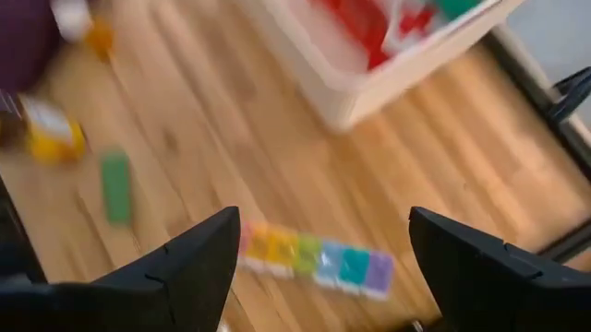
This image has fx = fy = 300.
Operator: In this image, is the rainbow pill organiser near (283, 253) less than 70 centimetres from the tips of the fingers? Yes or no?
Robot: yes
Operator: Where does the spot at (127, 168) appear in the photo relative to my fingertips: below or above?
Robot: above
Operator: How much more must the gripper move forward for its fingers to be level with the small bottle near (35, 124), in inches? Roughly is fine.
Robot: about 11 inches
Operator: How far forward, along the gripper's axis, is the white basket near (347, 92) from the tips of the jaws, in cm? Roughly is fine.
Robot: about 15 centimetres
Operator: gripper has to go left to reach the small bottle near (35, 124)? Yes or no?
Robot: yes
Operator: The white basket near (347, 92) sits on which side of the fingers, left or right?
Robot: right
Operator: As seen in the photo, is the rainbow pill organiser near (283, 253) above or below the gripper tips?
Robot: below
